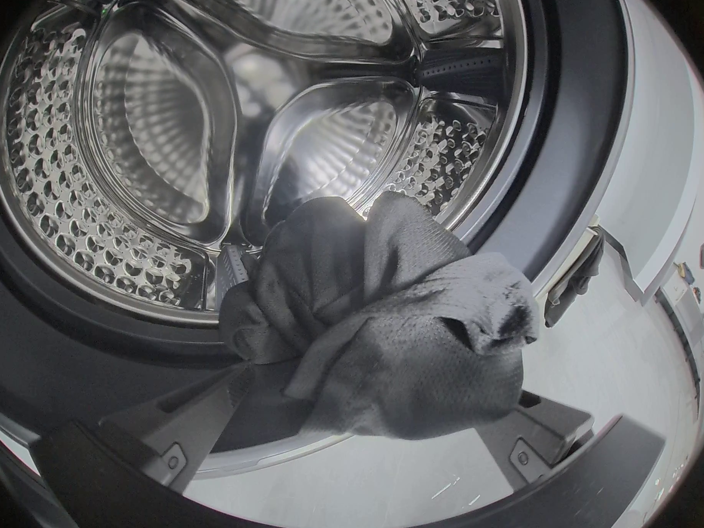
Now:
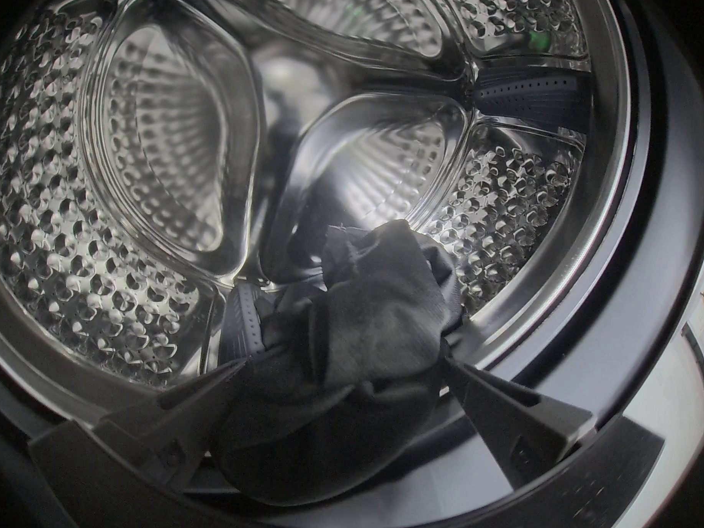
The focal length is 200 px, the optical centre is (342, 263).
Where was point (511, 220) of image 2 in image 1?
[449, 178]
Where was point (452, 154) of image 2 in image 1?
[403, 126]
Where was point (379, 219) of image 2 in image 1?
[343, 186]
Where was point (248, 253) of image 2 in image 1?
[231, 222]
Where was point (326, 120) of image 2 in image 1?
[291, 105]
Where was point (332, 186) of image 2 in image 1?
[300, 160]
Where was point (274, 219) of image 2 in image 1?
[252, 191]
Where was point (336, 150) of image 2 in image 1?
[301, 128]
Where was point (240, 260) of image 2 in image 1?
[224, 228]
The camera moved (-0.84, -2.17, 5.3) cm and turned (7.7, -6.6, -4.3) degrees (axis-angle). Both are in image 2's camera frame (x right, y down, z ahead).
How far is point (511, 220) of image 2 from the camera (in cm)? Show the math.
Match in image 1: (449, 178)
Lens distortion: too large to triangulate
Depth ≈ 18.7 cm
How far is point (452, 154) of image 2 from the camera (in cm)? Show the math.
Match in image 1: (403, 126)
Lens distortion: too large to triangulate
Depth ≈ 25.5 cm
